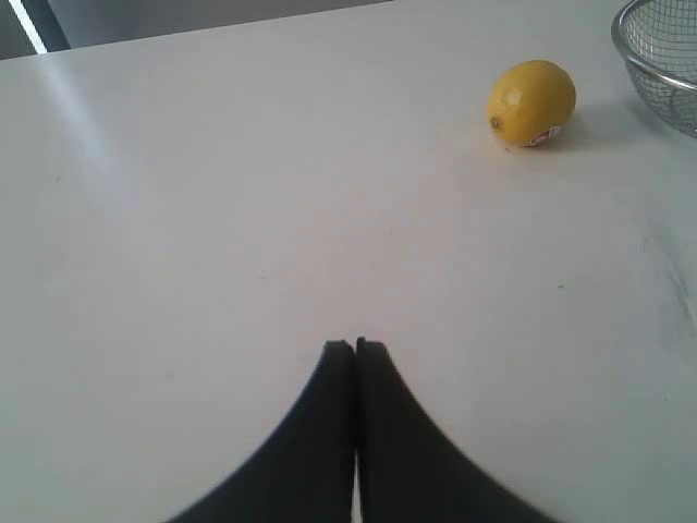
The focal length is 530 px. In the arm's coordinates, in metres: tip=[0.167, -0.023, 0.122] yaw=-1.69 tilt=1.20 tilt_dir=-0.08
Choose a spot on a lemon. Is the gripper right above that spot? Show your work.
Lemon: pixel (533, 104)
Where the gripper would land: below the picture
Offset right in the picture: about 0.116 m
Offset up in the picture: about 0.261 m
Picture right, in the arm's axes = (cos(yaw), sin(yaw)) = (cos(-1.69), sin(-1.69)) = (-0.119, -0.993)
Picture up, in the arm's axes = (-sin(yaw), cos(yaw)) = (0.993, -0.119)
Move = offset right * picture right + offset up * picture up = 0.116 * (-0.119, -0.993) + 0.261 * (0.993, -0.119) = (0.245, -0.146) m
Target = tip + move = (0.167, -0.023) + (0.245, -0.146) = (0.412, -0.169) m
Distance to move = sqrt(0.245^2 + (-0.146)^2) = 0.285 m
Lined up (within 0.02 m)? 0.285 >= 0.02, so no
